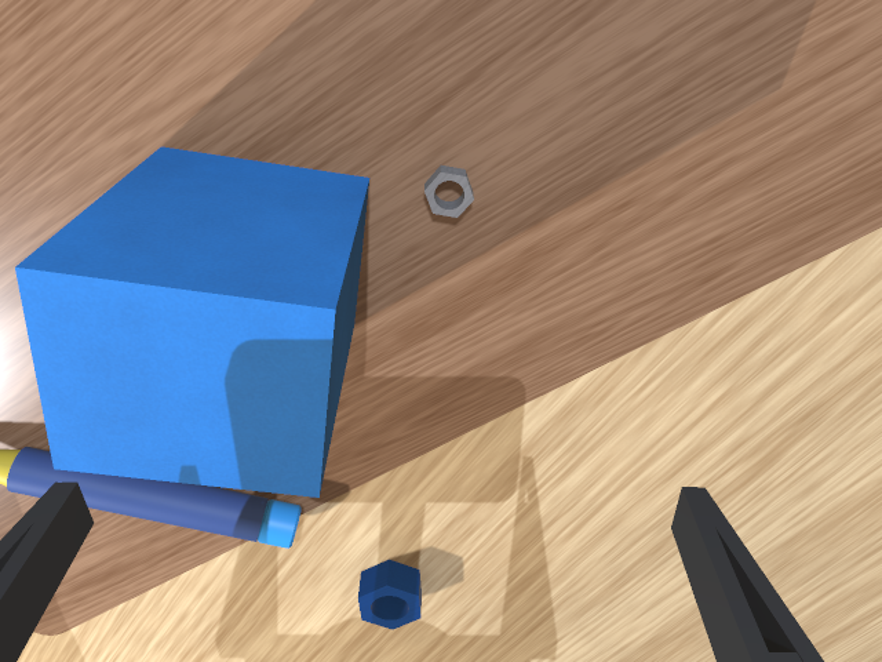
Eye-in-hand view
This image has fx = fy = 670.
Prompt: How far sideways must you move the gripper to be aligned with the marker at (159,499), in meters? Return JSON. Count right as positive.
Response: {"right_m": -0.097}

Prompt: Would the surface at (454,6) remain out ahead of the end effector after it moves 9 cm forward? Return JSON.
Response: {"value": true}

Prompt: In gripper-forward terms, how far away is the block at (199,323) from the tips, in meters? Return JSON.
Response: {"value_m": 0.045}

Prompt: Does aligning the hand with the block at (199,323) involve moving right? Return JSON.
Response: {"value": false}

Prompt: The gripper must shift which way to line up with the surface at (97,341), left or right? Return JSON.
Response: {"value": "left"}

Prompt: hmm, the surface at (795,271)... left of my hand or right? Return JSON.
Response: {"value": "right"}

